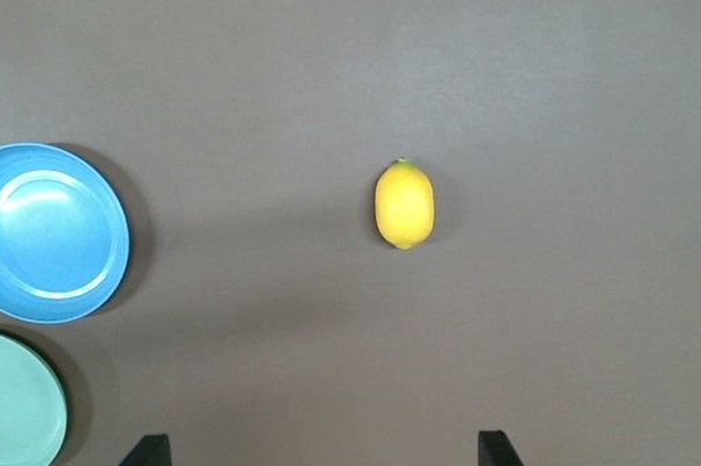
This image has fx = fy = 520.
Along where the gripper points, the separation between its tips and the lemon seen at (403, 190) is 34.9 cm.
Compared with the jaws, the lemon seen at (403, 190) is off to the right.
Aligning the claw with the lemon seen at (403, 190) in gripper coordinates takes 5.5 cm to the right and 7.7 cm up.
